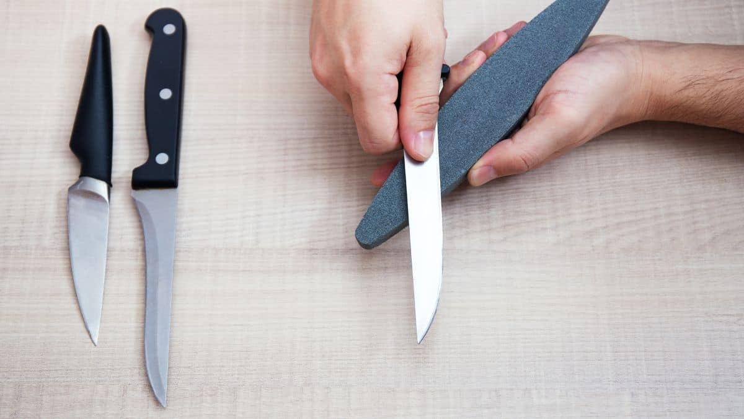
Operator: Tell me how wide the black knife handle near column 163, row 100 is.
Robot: The black knife handle near column 163, row 100: about 2.5 centimetres.
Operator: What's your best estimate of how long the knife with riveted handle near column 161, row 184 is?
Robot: Roughly 25.6 centimetres.
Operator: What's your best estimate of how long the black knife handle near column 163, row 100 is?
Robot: It's 11.9 centimetres long.
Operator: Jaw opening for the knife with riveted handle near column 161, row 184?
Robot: About 2.9 centimetres across.
